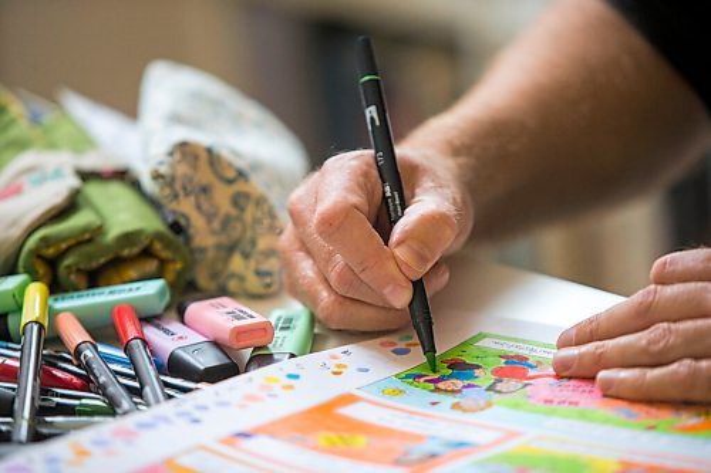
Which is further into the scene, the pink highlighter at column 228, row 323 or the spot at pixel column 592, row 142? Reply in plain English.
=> Farther: the spot at pixel column 592, row 142
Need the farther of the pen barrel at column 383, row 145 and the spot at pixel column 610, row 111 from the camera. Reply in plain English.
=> The spot at pixel column 610, row 111 is the more distant one.
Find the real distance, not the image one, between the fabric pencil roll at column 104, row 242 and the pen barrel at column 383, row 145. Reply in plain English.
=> Somewhere around 0.190 metres.
